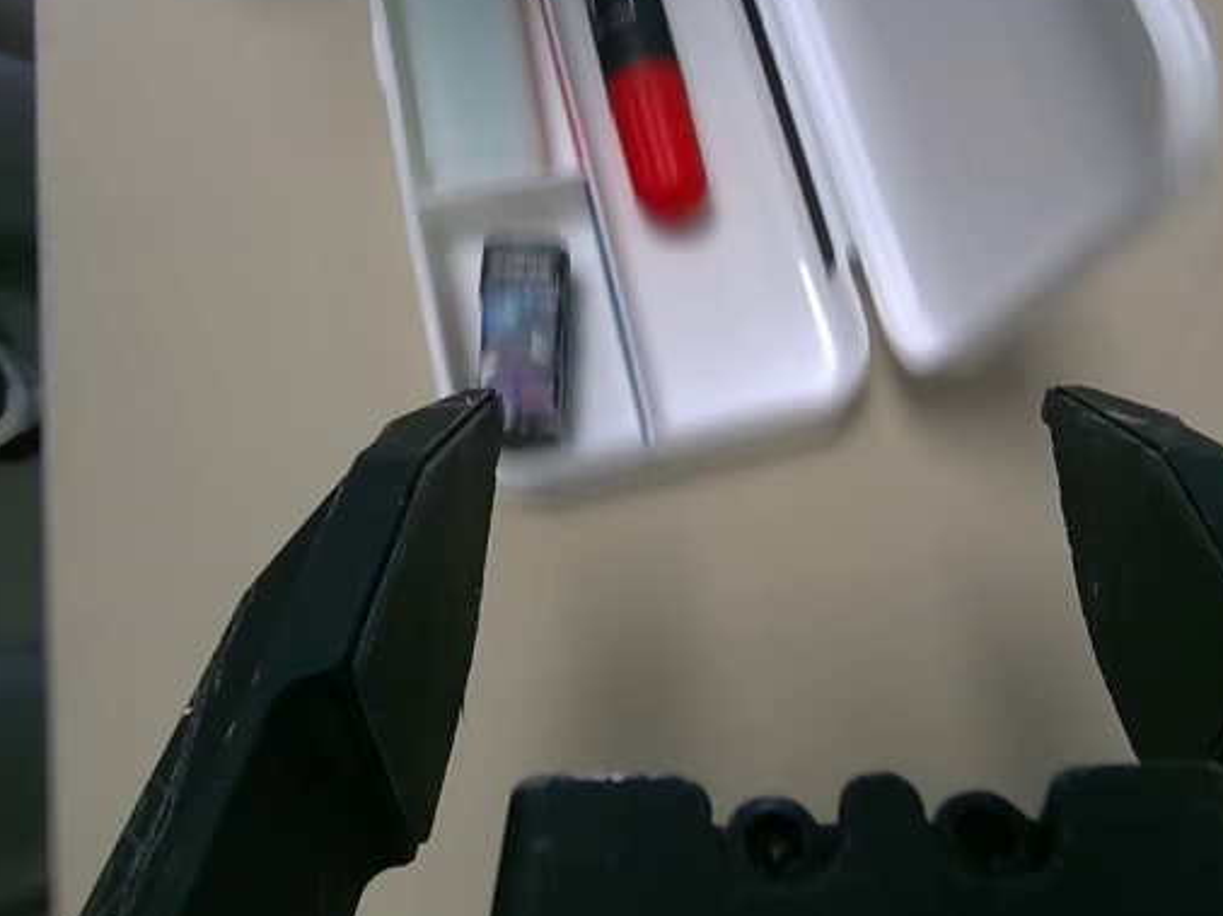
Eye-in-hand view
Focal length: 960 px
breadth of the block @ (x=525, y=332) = 1.7 centimeters
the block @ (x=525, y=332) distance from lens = 18.4 centimeters
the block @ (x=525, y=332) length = 4.1 centimeters
